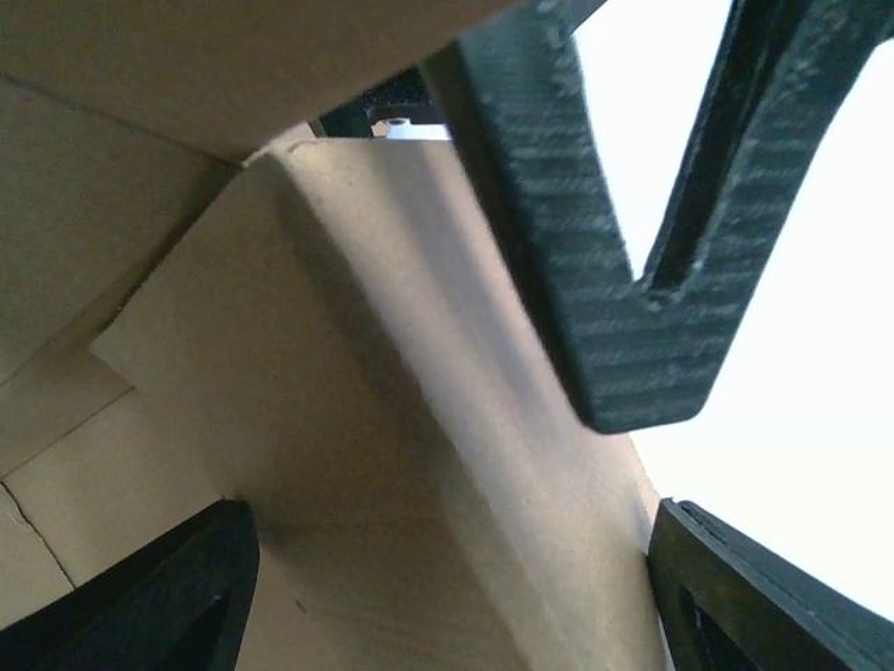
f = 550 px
to point at the cardboard at x=333, y=334 how must the gripper move in left right and up down

Move 0.6 inches left and 1.7 inches up.

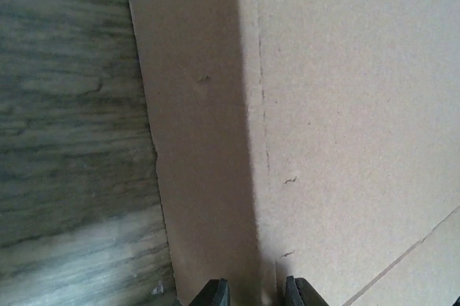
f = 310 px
to point at the cardboard at x=321, y=122 how must the gripper move in left right and up down

Move 0.9 inches right and 1.8 inches up.

